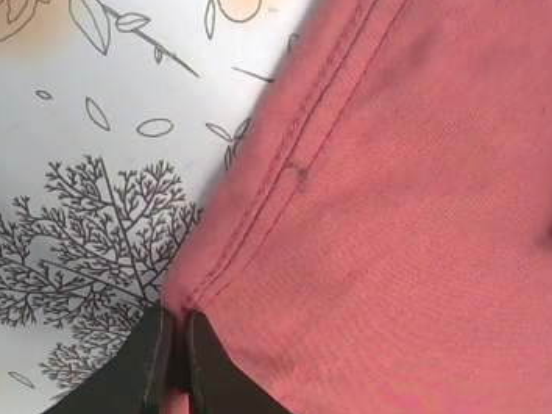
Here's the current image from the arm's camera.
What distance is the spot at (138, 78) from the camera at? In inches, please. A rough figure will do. It's 5 inches away.
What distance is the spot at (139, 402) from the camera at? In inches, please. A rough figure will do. It's 3 inches away.
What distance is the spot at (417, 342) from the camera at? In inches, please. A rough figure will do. It's 6 inches away.
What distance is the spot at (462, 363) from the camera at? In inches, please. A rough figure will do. It's 7 inches away.
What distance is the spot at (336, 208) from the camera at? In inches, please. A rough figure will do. It's 6 inches away.
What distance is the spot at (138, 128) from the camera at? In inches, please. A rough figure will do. It's 5 inches away.
